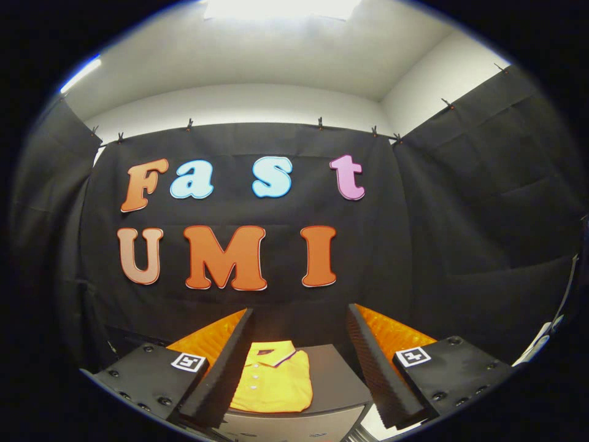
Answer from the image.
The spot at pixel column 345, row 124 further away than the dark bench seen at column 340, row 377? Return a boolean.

true

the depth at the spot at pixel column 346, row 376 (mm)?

approximately 328 millimetres

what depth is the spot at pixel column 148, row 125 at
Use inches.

approximately 41.4 inches

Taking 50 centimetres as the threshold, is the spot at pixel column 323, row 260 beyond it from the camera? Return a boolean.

true

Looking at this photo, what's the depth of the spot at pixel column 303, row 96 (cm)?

approximately 141.6 centimetres

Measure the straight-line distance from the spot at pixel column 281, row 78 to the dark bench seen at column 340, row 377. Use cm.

approximately 228.9 centimetres

